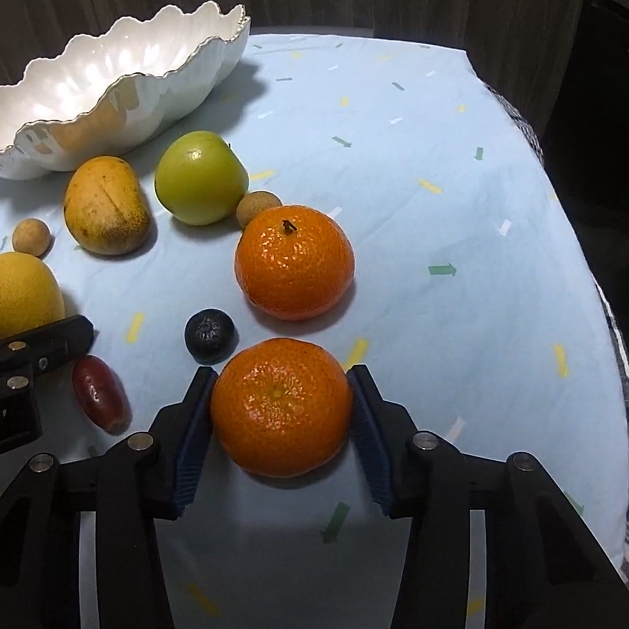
**An arrow in the image starts at the blueberry at (x=211, y=336) and ends at the lemon at (x=13, y=295). Ignoring vertical movement, which way does it point, left or right?**
left

**In a horizontally flipped copy of this image, which side of the blueberry at (x=211, y=336) would the lemon at (x=13, y=295) be on, right or left?**
right

**Dragging the pale blue cloth at (x=497, y=352) to the left in the image: away from the centre or toward the centre?**
toward the centre

